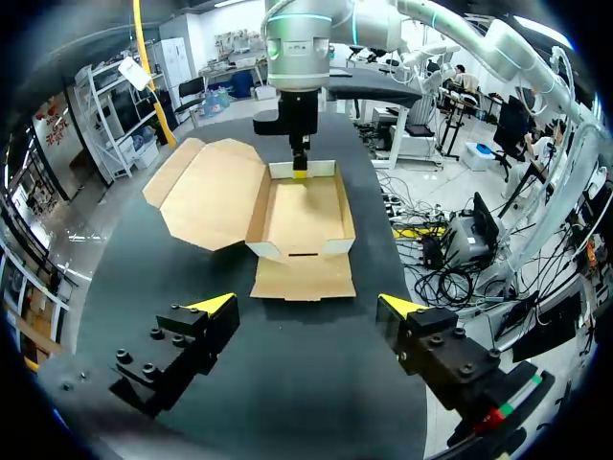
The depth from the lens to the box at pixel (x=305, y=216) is 14.0 inches.
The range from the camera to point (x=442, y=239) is 40.3 inches.
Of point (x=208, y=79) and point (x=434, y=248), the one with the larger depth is point (x=208, y=79).
